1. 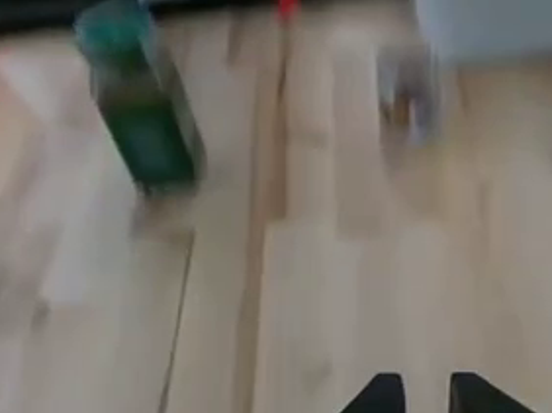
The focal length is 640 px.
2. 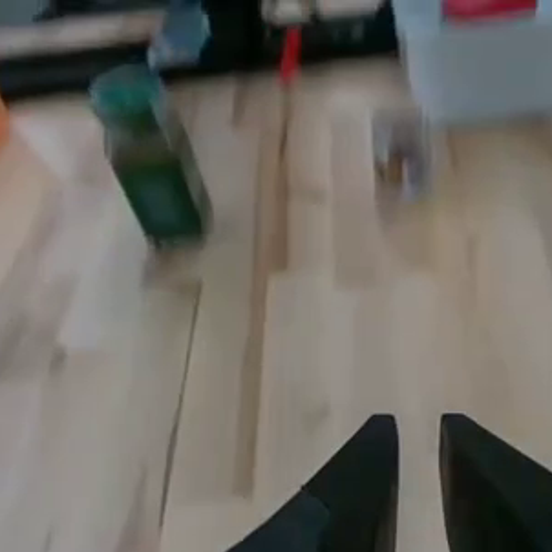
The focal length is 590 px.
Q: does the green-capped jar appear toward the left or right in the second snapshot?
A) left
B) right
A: A
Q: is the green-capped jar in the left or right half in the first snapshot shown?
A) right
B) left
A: B
